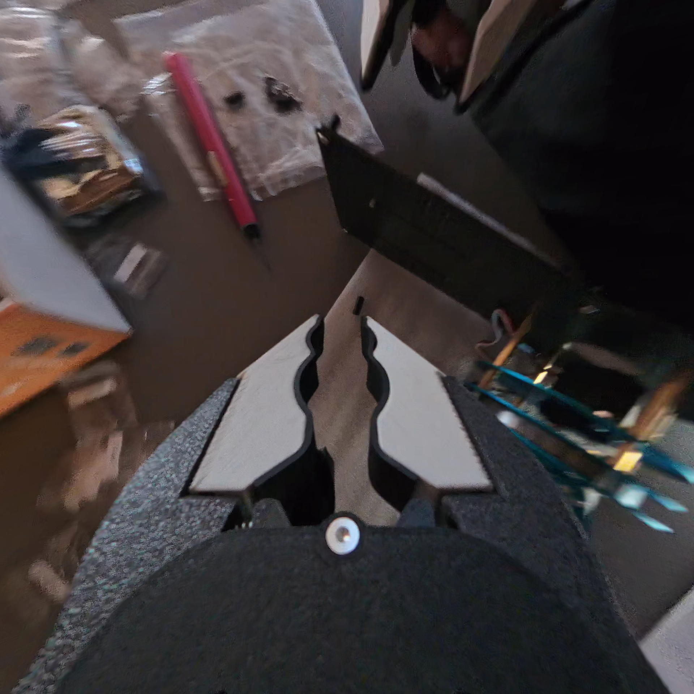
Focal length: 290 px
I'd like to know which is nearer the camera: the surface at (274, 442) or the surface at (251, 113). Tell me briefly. the surface at (274, 442)
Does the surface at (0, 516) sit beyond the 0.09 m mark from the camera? yes
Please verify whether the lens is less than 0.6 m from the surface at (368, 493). yes
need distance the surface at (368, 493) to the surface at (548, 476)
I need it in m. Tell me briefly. Around 0.191 m, point to point.
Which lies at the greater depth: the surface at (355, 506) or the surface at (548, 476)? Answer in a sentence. The surface at (355, 506) is further away.
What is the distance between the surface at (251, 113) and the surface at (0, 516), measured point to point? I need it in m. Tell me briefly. About 0.371 m.
